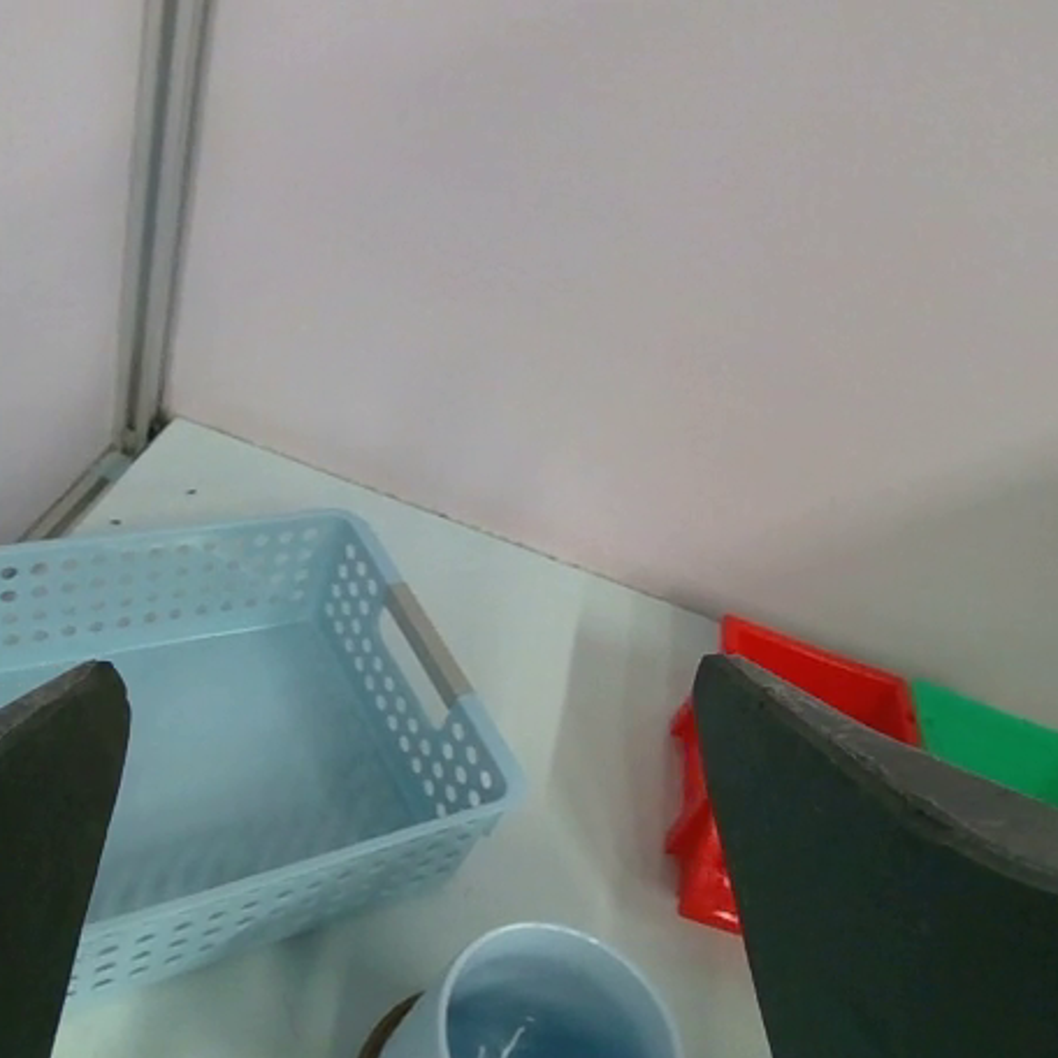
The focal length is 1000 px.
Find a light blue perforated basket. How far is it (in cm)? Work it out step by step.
Location: (319, 766)
Edge pixels: (110, 533), (171, 972)
Size in the image = √((171 − 110)² + (972 − 533)²) = 443 px
Real size ≈ 22.3 cm
Depth = focal length × real size / size in the image = 1000 × 22.3 / 443 = 50.3 cm
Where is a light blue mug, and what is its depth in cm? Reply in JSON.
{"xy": [544, 1031], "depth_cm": 41.9}
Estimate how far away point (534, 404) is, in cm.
68.1
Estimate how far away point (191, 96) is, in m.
0.619
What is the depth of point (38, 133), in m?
0.524
